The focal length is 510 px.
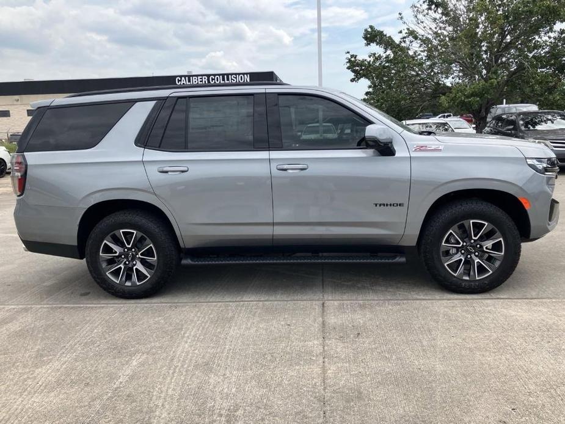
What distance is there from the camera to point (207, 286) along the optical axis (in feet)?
16.8

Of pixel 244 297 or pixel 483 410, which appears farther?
pixel 244 297

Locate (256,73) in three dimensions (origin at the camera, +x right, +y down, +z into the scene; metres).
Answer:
(-1.39, -7.31, 26.75)

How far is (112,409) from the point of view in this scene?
2.94 metres

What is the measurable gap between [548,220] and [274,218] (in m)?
2.42

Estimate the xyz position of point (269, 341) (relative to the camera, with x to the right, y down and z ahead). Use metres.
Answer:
(-0.10, 0.96, 3.75)

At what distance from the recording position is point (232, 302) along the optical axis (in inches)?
181

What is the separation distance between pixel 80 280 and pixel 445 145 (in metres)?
4.01

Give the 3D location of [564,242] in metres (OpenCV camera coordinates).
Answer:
(3.52, 0.38, 6.32)

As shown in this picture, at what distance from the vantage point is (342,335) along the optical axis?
381 centimetres

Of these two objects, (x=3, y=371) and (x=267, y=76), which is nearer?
(x=3, y=371)

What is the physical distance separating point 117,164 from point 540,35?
18.6m

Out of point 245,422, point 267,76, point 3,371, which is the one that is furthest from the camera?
point 267,76

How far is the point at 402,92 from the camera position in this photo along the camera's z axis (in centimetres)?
2100

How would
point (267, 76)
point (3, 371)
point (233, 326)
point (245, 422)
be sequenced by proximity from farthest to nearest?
point (267, 76) > point (233, 326) > point (3, 371) > point (245, 422)

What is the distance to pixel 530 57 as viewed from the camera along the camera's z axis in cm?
1852

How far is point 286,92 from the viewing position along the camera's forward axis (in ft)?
15.1

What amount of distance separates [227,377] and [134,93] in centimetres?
284

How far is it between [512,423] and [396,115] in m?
20.3

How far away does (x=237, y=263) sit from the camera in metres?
4.58

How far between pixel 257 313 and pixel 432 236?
5.44ft

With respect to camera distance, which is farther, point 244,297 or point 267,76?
point 267,76

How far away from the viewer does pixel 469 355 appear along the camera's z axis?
11.2 ft
